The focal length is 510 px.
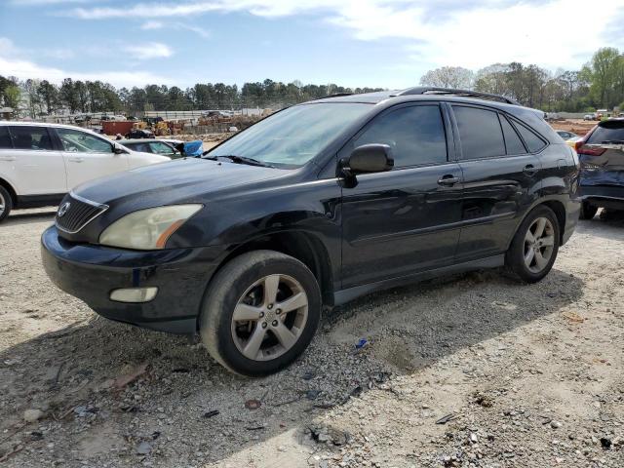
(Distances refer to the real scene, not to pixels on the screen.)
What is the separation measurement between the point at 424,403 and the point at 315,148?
68.4 inches

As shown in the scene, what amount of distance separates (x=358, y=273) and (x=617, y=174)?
5.65 meters

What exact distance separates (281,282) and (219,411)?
0.81 m

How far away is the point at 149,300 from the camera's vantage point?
2.70 metres

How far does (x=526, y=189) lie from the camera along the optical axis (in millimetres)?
4430

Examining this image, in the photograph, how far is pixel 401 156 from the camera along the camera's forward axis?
12.1ft

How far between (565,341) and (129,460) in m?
2.95

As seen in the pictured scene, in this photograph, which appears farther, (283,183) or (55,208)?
(55,208)

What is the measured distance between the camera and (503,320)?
3984 millimetres

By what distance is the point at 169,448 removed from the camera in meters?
2.46

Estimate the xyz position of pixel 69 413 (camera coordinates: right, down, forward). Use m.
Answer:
(-1.29, 0.96, 2.71)

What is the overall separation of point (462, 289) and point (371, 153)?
2041mm

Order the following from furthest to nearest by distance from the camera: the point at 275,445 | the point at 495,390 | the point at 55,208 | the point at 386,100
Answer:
1. the point at 55,208
2. the point at 386,100
3. the point at 495,390
4. the point at 275,445

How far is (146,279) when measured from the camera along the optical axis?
267 centimetres

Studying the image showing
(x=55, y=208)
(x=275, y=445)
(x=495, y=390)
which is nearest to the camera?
(x=275, y=445)

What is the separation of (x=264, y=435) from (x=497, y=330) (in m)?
2.06

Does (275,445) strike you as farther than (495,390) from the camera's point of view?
No

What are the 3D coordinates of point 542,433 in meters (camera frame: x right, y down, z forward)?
(1.17, 1.01, 2.58)

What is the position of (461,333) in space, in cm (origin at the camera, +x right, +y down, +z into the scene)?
(109, 73, 373)

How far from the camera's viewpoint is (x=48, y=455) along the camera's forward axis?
7.84 feet

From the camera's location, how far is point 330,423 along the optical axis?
2.66 meters

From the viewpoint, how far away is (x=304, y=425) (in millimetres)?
2650
